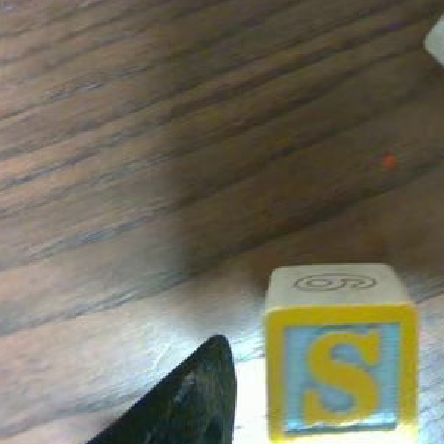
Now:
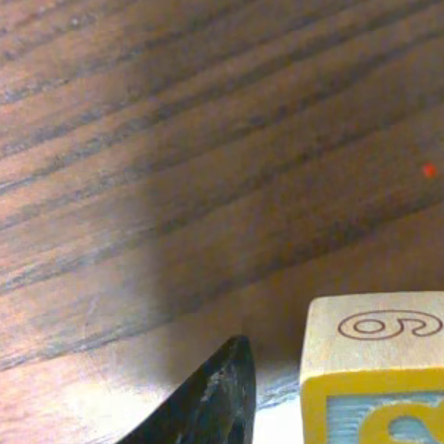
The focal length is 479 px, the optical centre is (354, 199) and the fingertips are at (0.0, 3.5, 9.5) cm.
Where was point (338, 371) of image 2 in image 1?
[291, 307]
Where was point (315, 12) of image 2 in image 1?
[298, 36]
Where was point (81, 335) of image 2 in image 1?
[100, 297]
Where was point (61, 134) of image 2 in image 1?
[90, 129]
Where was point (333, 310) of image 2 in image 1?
[291, 274]
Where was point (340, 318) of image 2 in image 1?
[296, 278]
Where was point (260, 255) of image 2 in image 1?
[252, 228]
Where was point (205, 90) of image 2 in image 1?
[210, 95]
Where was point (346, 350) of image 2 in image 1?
[299, 296]
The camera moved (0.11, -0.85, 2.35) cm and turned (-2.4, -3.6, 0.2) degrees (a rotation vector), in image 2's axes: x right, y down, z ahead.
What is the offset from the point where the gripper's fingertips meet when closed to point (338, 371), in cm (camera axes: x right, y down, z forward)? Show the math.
Same point in image 1: (291, 307)
Lens distortion: small
Corrected for the turn = (291, 307) rotated by (2.4, 3.6, -0.2) degrees = (322, 286)
Parallax in y = 286 - 371 = -85 px
Pixels from centre = 286 - 199 = 87 px
Depth = (focal length · move down - pixels from centre · move ahead) / parallax = (479 · (-0.85) - 87 · 2.35) / (-85) = (-407.15 - 204.45) / (-85) = -611.6 / (-85) = 7.2 cm
Right of the camera = (x - centre x) · depth / focal length = (338 - 354) · 7.2 / 479 = -0.2 cm
Down from the camera = (y - centre y) · depth / focal length = (371 - 199) · 7.2 / 479 = 2.6 cm
Offset = (right, down, depth) - fingertips = (-0.2, 2.6, 7.2) - (0.0, 3.5, 9.5) = (-0.2, -0.9, -2.3) cm
Would the fingertips close on that exact spot? maybe
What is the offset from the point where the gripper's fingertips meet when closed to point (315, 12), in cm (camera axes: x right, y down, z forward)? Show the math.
Same point in image 1: (298, 36)
Lens distortion: small
Corrected for the turn = (298, 36) rotated by (2.4, 3.6, -0.2) degrees = (327, 14)
Parallax in x = 327 - 315 = 12 px
Pixels from centre = 327 - 354 = -27 px
Depth = (focal length · move right - pixels from centre · move ahead) / parallax = (479 · 0.11 - (-27) · 2.35) / 12 = (52.69 - (-63.45)) / 12 = 116.14 / 12 = 9.7 cm
Right of the camera = (x - centre x) · depth / focal length = (315 - 354) · 9.7 / 479 = -0.8 cm
Down from the camera = (y - centre y) · depth / focal length = (12 - 199) · 9.7 / 479 = -3.8 cm
Offset = (right, down, depth) - fingertips = (-0.8, -3.8, 9.7) - (0.0, 3.5, 9.5) = (-0.8, -7.3, 0.2) cm
Would the fingertips close on that exact spot? no
